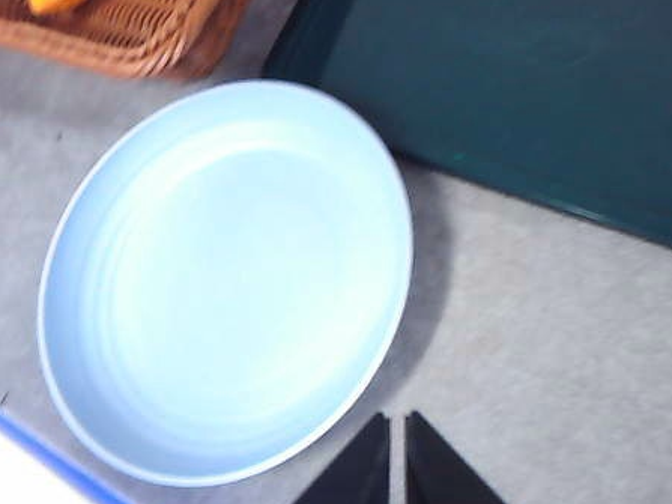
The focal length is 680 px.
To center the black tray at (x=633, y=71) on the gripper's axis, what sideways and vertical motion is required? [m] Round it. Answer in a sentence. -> It's 0.11 meters right and 0.04 meters up.
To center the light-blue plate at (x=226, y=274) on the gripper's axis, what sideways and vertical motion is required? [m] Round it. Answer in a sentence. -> You'd move 0.09 meters left and 0.06 meters down.
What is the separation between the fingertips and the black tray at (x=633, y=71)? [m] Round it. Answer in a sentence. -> The black tray is 0.24 meters away.
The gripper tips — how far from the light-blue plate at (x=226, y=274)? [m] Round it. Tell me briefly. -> 0.24 meters from the fingertips.
